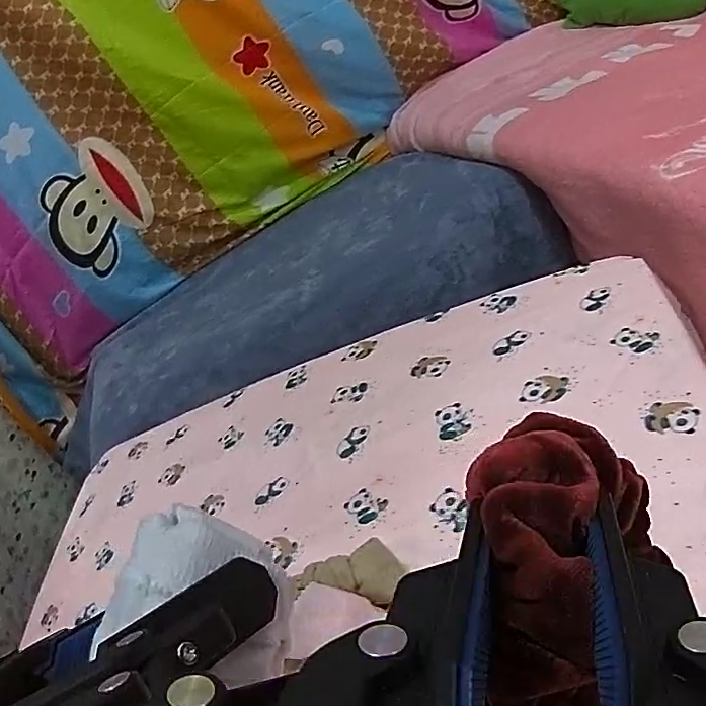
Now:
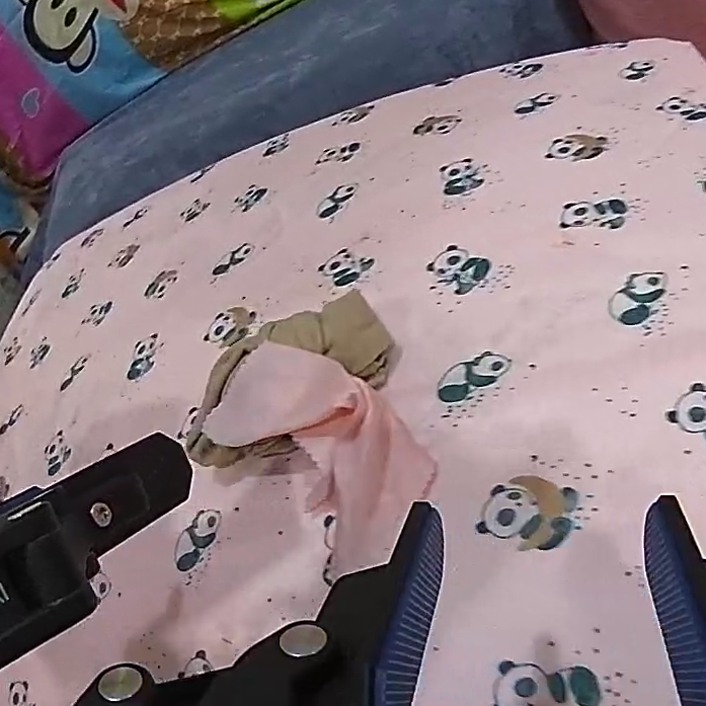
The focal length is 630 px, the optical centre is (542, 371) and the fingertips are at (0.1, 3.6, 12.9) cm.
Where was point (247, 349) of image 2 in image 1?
[298, 588]
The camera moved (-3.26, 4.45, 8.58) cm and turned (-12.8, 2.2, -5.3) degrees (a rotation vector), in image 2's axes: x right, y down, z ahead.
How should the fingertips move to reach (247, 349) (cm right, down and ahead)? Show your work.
Match in image 1: (298, 588)
Lens distortion: too large to triangulate
Depth by eye: about 25.2 cm
Right of the camera: about -12.8 cm
Down from the camera: about -0.9 cm
From the fingertips = (right, down, depth) - fingertips = (-12.8, -0.9, 25.2) - (0.1, 3.6, 12.9) = (-12.9, -4.5, 12.3) cm
Would the fingertips close on that exact spot? no
